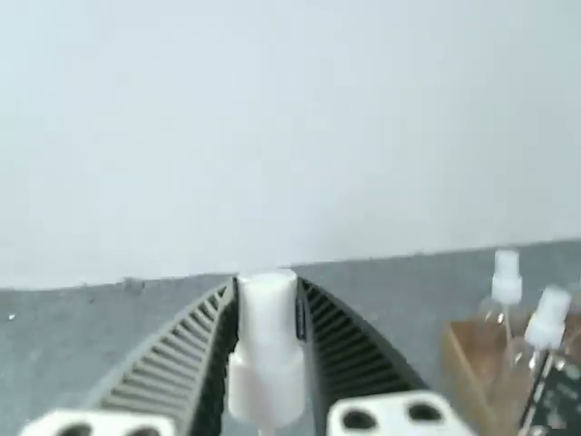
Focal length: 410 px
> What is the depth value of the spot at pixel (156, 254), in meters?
I'd say 0.614 m.
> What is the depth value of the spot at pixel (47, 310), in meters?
I'd say 0.536 m.
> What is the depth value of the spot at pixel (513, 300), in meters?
I'd say 0.384 m.
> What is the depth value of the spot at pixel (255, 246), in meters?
I'd say 0.617 m.
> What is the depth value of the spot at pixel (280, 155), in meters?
I'd say 0.563 m.
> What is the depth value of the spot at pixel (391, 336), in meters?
I'd say 0.469 m.
